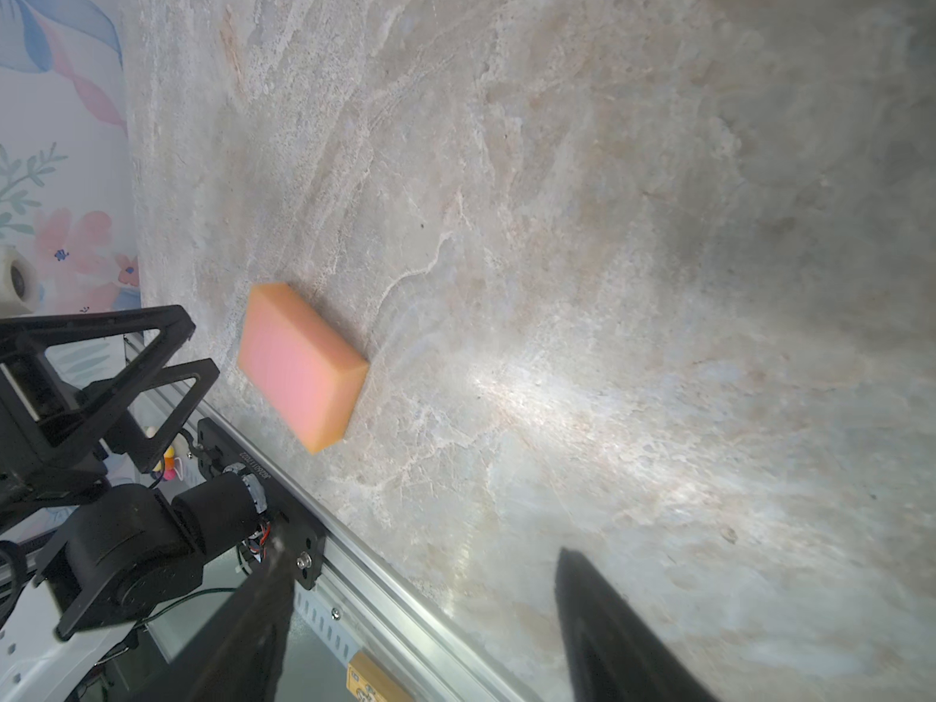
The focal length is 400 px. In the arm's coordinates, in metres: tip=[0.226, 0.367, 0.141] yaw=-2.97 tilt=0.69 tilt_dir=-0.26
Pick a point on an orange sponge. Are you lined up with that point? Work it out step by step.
Orange sponge: at (297, 361)
Going straight down, the gripper lands at: (576, 411)
Offset right in the image ≈ -0.173 m
Offset up in the image ≈ 0.007 m
Image right, in the arm's axes = (cos(yaw), sin(yaw)) = (cos(-2.97), sin(-2.97)) = (-0.985, -0.171)
Image up, in the arm's axes = (-sin(yaw), cos(yaw)) = (0.171, -0.985)
Move = offset right × image right + offset up × image up = -0.173 × (-0.985, -0.171) + 0.007 × (0.171, -0.985) = (0.172, 0.023) m
Target = tip + move = (0.226, 0.367) + (0.172, 0.023) = (0.398, 0.390) m
Distance to move = √(0.172² + 0.023²) = 0.174 m
Lined up (within 0.02 m)? 0.174 ≥ 0.02, so no
